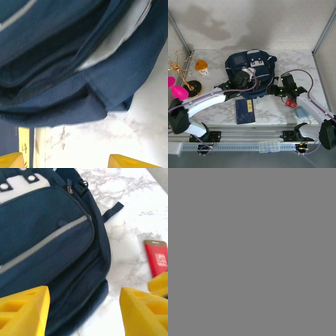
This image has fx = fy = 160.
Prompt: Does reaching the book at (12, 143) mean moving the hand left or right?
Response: It's left for the book at (12, 143).

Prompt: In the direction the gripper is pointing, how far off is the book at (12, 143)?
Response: About 15 cm.

